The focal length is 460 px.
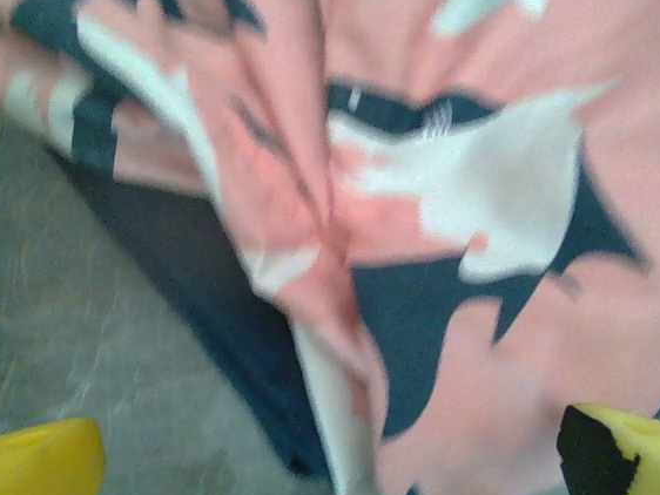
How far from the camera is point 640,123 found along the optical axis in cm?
11.6

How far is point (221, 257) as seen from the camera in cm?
15.6

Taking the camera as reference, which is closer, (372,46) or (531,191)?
(531,191)

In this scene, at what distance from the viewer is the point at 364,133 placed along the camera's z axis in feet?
0.464

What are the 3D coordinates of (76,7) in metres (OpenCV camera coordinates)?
(-0.068, -0.065, 0.124)

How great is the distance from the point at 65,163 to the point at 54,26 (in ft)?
0.256

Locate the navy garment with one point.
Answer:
[229, 323]

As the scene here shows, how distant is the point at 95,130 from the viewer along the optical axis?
0.143m

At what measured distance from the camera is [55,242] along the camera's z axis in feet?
0.583

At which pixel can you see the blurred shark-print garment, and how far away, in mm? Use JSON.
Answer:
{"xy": [518, 363], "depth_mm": 100}

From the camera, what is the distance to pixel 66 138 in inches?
5.75

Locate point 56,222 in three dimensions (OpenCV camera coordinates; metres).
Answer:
(-0.109, -0.010, 0.182)

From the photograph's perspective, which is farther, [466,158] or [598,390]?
[466,158]

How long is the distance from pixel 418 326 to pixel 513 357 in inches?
0.86

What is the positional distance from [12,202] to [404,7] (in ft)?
0.552

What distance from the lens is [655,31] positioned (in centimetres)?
13.0

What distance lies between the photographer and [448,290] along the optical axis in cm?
10.3

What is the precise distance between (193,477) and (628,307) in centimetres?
12.9

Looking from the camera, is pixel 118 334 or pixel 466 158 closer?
pixel 466 158
